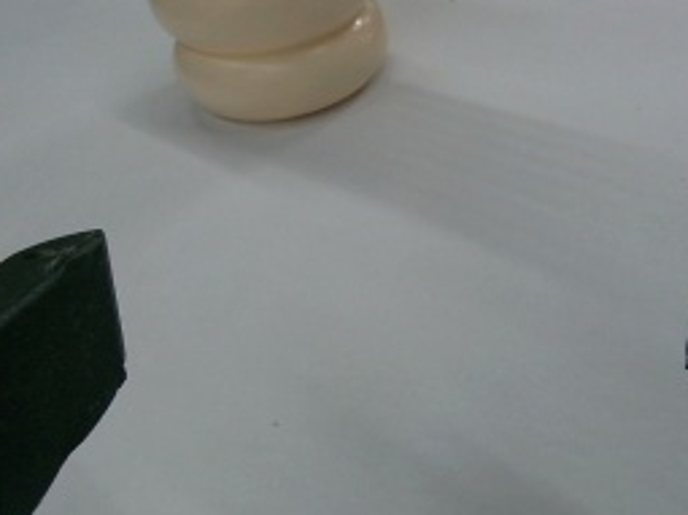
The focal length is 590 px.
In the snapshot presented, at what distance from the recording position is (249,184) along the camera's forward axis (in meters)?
0.24

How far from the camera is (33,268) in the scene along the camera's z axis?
7.9 centimetres

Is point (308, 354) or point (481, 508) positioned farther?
point (308, 354)

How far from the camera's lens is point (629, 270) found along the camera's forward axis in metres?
0.17

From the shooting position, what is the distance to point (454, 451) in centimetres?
14.4

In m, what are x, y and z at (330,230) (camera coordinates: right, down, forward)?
(-0.005, -0.010, 0.210)

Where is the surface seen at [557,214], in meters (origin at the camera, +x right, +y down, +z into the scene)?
(0.073, -0.015, 0.198)

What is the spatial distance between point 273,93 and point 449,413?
161mm

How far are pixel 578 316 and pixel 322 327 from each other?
2.96 inches

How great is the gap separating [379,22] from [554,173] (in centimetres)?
11.1

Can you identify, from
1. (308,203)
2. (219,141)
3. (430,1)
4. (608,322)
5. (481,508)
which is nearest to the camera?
(481,508)

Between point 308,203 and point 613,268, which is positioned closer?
point 613,268

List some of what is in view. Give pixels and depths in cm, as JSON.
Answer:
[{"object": "cup", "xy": [265, 31], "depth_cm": 23.5}]

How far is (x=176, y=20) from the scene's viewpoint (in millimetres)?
245

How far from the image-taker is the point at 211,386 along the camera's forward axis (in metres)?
0.17

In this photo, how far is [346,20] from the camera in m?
0.25

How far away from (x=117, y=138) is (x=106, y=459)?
0.17 metres

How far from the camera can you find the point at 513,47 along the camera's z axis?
0.29 meters
